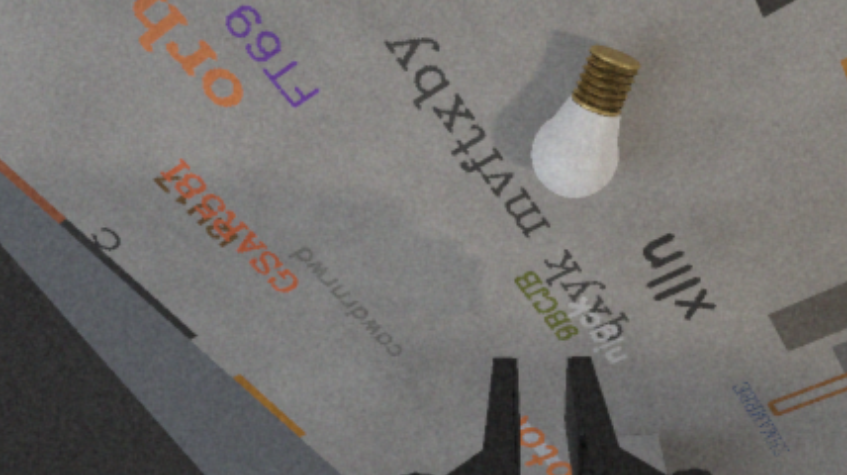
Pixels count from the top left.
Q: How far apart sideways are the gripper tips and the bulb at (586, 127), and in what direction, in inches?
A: Right by 0.4 inches.
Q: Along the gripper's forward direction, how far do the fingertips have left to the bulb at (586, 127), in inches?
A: 0.7 inches.
